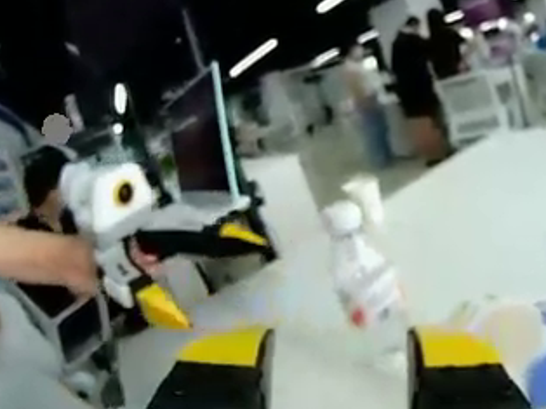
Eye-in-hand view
The distance from the camera to the point at column 272, row 70 is 492.2 centimetres.
Along the camera's viewing axis, the point at column 505, row 143 is 88.3 centimetres out.
Relative to the camera, the point at column 33, row 265 sits at a depth of 32.2 centimetres.
